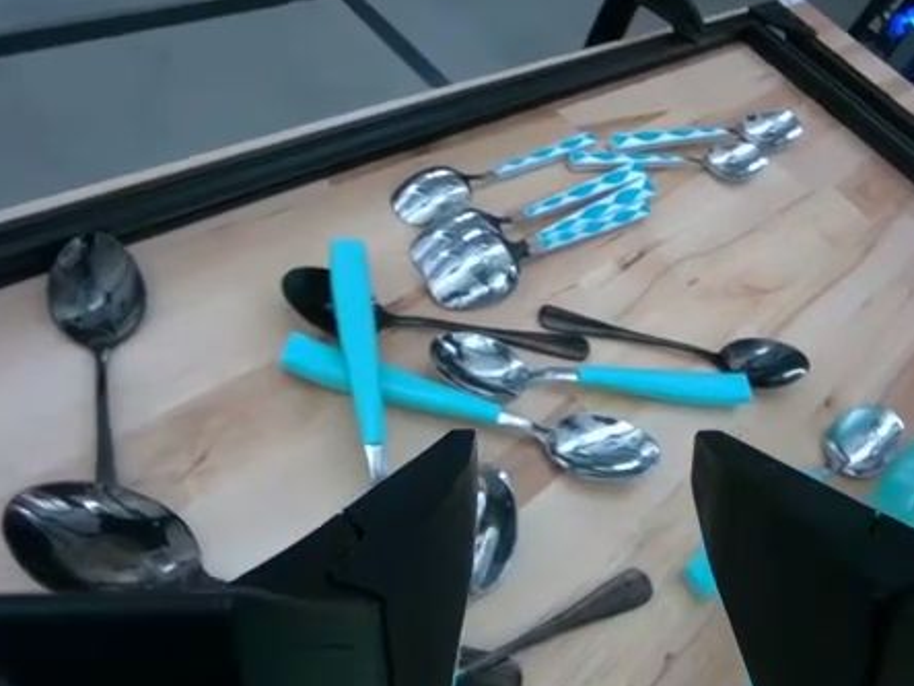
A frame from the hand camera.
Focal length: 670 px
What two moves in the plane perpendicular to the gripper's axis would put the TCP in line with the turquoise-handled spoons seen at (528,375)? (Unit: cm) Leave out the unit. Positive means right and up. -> -1.0, -8.3
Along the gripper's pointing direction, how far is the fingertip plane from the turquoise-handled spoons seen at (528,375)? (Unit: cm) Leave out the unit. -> 23.6
